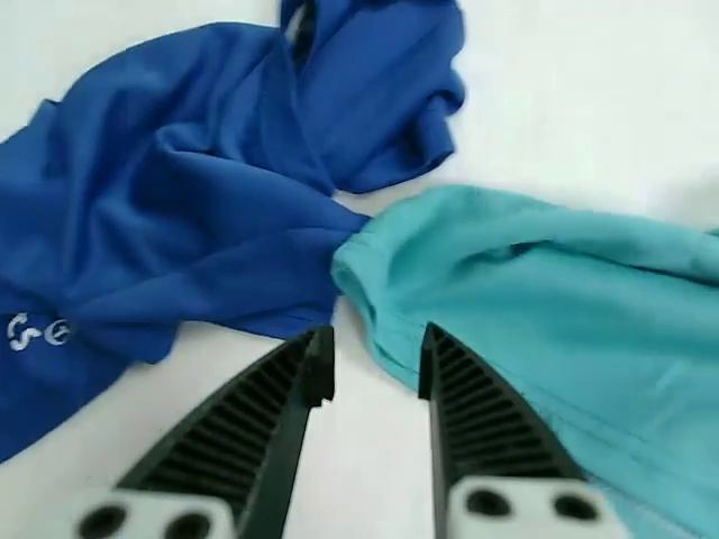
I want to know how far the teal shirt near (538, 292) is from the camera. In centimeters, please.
The teal shirt near (538, 292) sits about 20.3 centimeters away.
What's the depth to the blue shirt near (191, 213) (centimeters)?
21.3 centimeters.
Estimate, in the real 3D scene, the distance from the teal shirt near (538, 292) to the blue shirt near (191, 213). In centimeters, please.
Roughly 14.6 centimeters in a straight line.
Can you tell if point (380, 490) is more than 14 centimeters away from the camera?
yes
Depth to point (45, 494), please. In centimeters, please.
About 24.8 centimeters from the camera.
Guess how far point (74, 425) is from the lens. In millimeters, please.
I'd say 249 millimeters.
